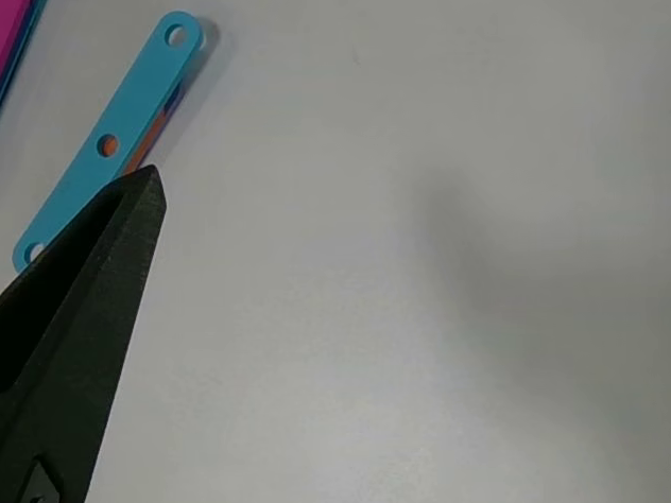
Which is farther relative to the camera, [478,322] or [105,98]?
[105,98]

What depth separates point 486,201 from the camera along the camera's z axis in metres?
0.23

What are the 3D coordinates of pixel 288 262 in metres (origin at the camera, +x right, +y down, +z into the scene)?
(-0.017, 0.004, 0.253)

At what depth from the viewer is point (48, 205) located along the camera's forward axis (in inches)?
10.73

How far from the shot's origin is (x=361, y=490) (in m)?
0.23

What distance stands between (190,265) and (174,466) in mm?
72

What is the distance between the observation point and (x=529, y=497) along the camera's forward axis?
218 millimetres

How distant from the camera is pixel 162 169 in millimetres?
272

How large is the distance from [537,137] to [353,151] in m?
0.07

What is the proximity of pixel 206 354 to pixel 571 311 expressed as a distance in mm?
130

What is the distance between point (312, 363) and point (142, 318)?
6.9 cm

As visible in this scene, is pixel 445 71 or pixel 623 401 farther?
pixel 445 71

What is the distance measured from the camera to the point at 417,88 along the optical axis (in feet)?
0.81

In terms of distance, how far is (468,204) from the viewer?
0.773 ft

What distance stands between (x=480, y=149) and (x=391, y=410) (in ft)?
0.31

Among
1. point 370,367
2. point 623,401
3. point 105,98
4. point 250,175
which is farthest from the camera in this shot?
point 105,98

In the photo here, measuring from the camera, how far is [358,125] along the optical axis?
25.2 centimetres

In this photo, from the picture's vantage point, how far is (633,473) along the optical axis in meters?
0.21

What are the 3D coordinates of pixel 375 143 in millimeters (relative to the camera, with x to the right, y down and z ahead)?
(15, -39, 249)

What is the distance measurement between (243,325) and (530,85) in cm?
13.3

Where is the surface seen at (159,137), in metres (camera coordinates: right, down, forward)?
(-0.069, -0.045, 0.276)

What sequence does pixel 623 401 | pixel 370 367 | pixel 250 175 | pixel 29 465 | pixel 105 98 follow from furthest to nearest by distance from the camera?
pixel 105 98
pixel 250 175
pixel 370 367
pixel 623 401
pixel 29 465

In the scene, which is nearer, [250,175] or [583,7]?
[583,7]
